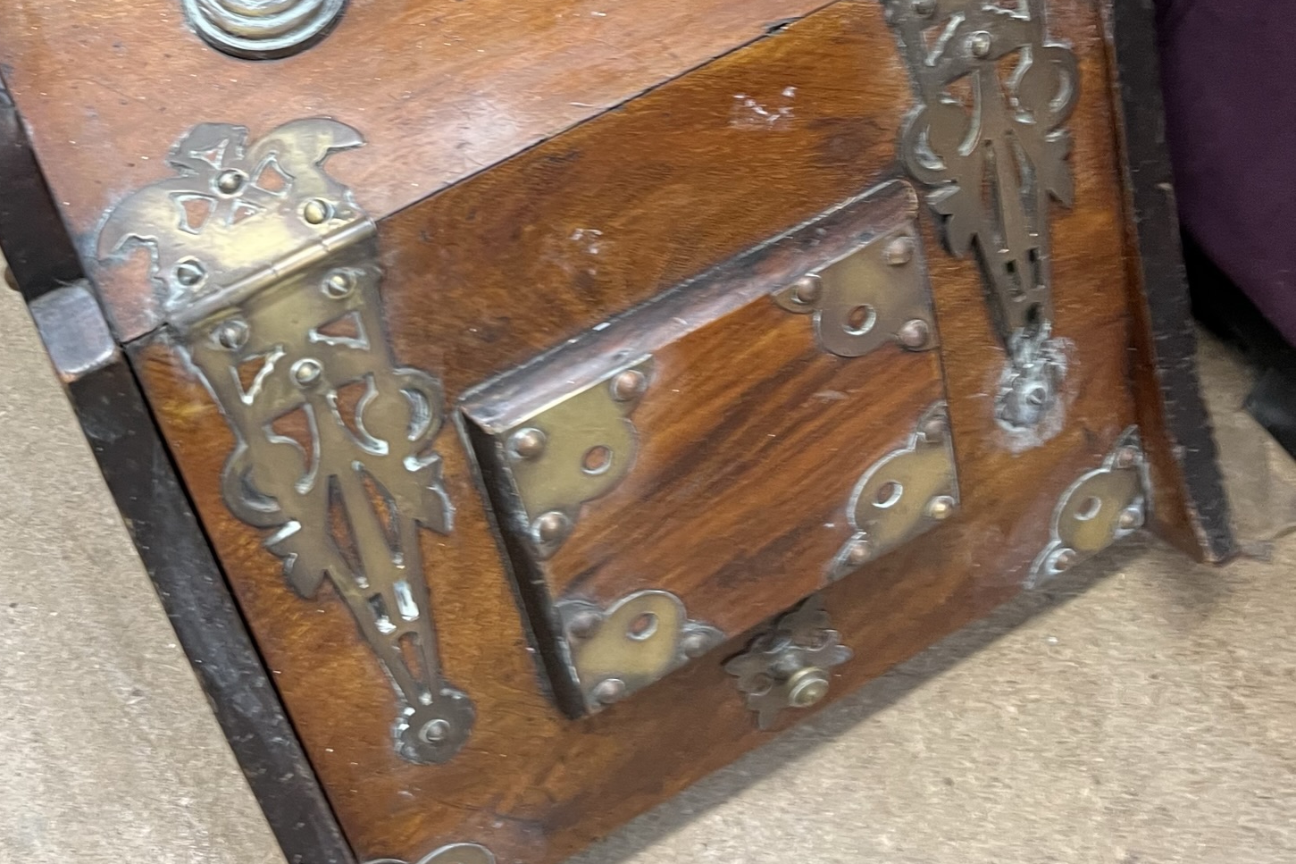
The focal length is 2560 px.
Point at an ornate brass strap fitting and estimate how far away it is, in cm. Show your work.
Location: (306, 386)
Edges: (204, 123), (447, 756)
Span in pixels = √((447 − 204)² + (756 − 123)²) = 678 px
Real span ≈ 18.2 cm
Distance = focal length × real span ÷ span in pixels = 2560 × 18.2 ÷ 678 = 68.7 cm
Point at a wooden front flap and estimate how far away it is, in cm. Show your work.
Location: (713, 445)
Edges: (530, 607), (920, 253)
Span in pixels = √((920 − 530)² + (607 − 253)²) = 527 px
Real span ≈ 15.0 cm
Distance = focal length × real span ÷ span in pixels = 2560 × 15.0 ÷ 527 = 72.9 cm
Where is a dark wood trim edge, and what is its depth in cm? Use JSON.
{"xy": [126, 441], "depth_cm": 67.6}
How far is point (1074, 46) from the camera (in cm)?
75.1
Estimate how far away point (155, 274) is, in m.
0.67
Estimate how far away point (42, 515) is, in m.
0.91
